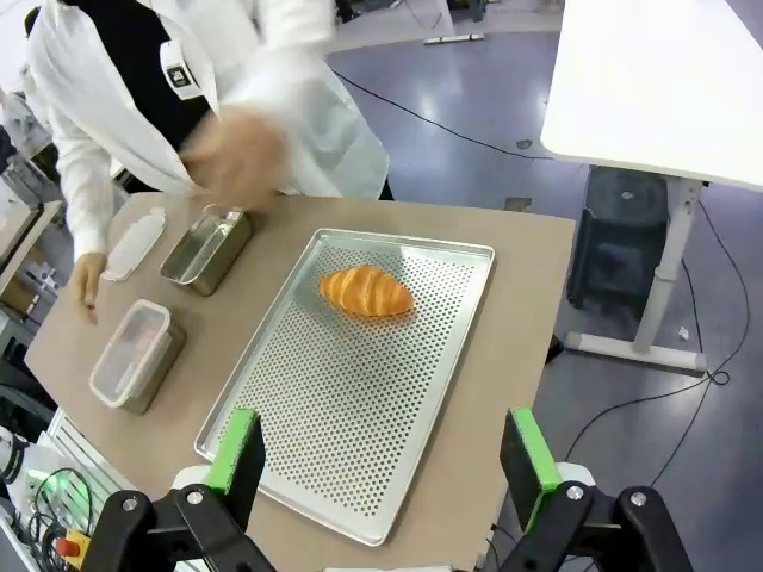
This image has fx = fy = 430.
### Any idea how wide the croissant at [366, 292] is?
72 mm.

### Compare the depth of the loose lid at [135, 244] and the tray at [347, 417]. Which is farther?
The loose lid.

